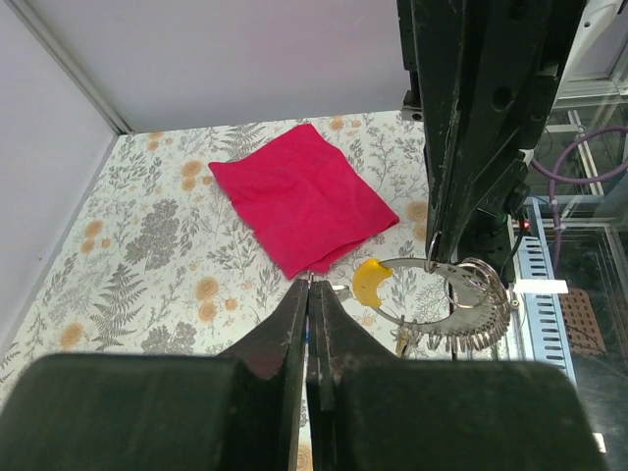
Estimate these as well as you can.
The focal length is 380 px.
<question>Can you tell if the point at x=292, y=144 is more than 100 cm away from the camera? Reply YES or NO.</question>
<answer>NO</answer>
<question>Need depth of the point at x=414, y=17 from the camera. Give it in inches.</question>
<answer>6.0 in</answer>
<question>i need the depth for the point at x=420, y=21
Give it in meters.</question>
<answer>0.153 m</answer>
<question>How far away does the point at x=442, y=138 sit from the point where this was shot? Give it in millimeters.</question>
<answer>173 mm</answer>
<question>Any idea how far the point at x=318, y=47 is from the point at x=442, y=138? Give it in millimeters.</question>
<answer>610 mm</answer>
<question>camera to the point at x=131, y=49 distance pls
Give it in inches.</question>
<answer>29.1 in</answer>
